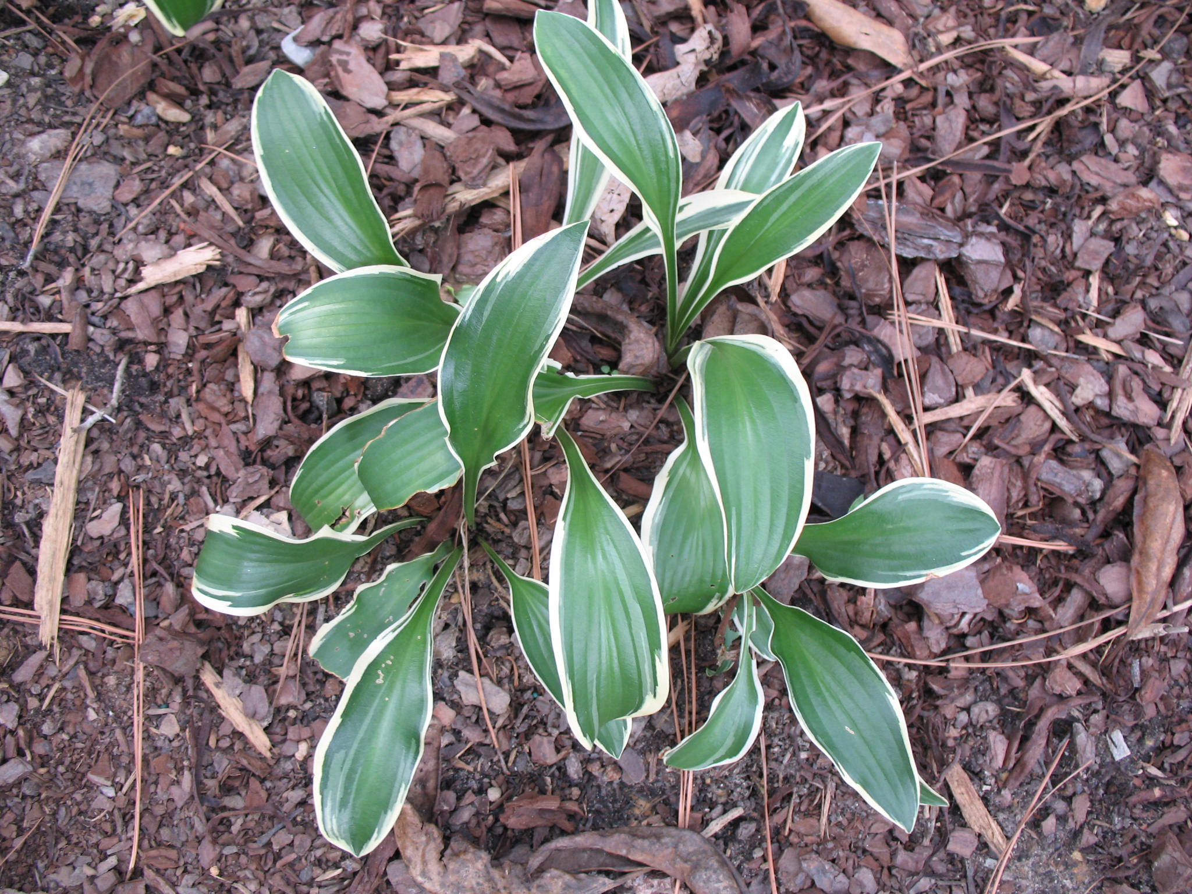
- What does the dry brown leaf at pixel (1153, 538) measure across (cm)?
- 2.1 centimeters
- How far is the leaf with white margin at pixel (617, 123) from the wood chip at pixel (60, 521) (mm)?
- 285 millimeters
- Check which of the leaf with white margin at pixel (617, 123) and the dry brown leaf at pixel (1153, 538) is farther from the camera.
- The dry brown leaf
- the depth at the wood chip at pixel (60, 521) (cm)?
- 39.3 centimeters
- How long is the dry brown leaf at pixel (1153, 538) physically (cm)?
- 8.3 centimeters
